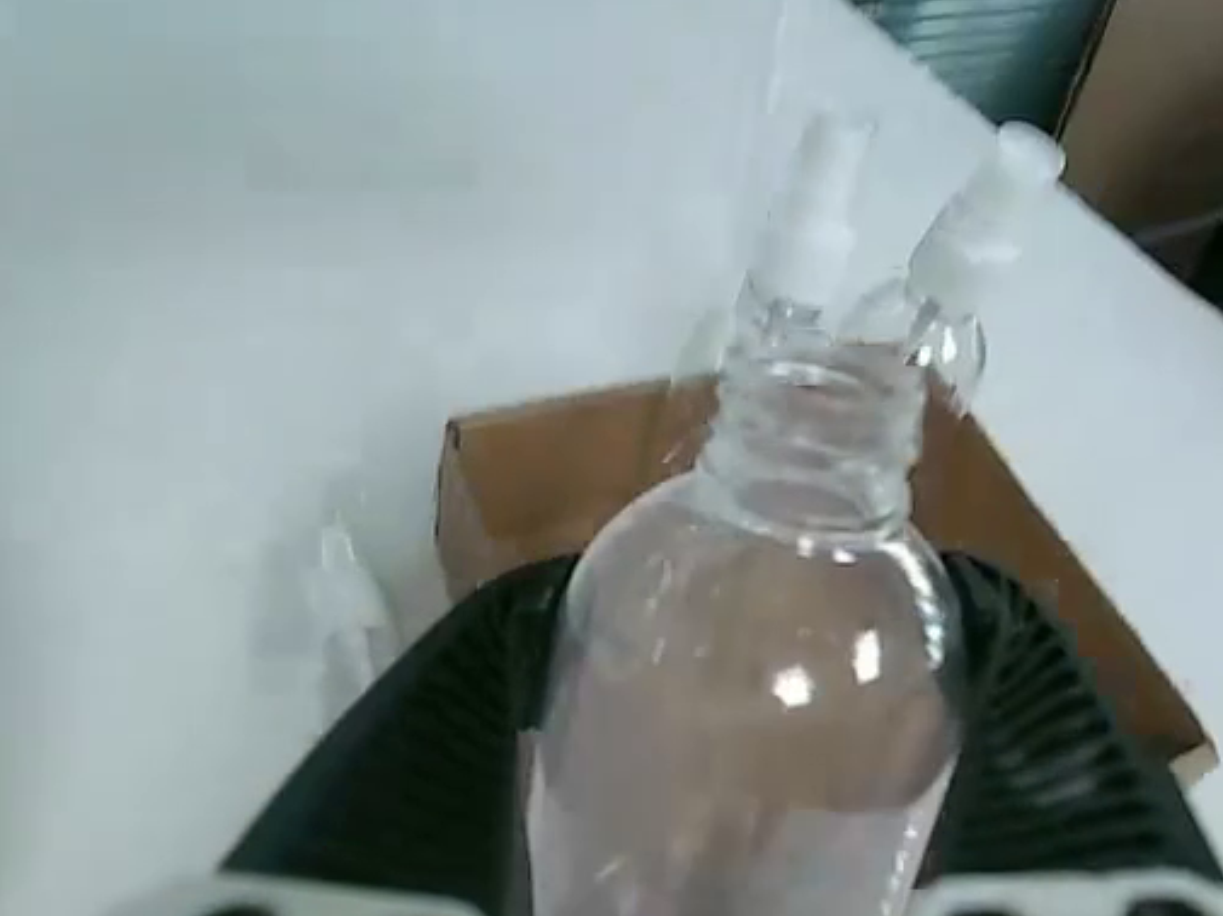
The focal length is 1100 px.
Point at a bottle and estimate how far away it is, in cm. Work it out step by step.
Pixel: (744, 757)
Opposite edges: (550, 674), (962, 674)
Size in the image = 962 − 550 = 412 px
True size ≈ 4.3 cm
Depth = focal length × true size / size in the image = 1100 × 4.3 / 412 = 11.5 cm
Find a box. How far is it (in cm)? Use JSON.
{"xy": [536, 473], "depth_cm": 31.1}
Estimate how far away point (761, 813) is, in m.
0.110
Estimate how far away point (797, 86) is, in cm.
58.1
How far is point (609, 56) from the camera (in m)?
0.557
